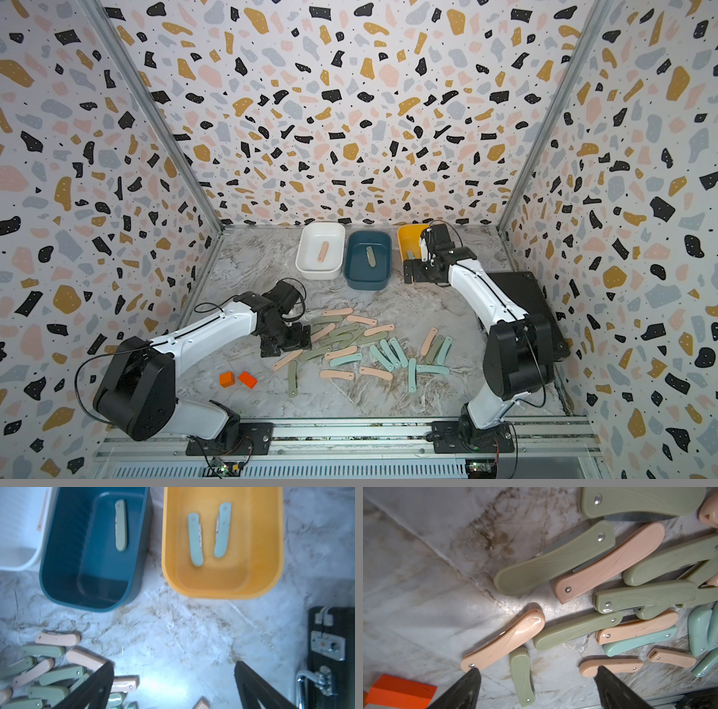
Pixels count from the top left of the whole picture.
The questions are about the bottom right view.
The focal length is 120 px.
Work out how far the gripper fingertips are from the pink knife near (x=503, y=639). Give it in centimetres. Close to 4.4 centimetres.
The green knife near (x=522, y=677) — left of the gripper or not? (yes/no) yes
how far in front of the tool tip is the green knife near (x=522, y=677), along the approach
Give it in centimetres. About 3.1 centimetres, forward only.
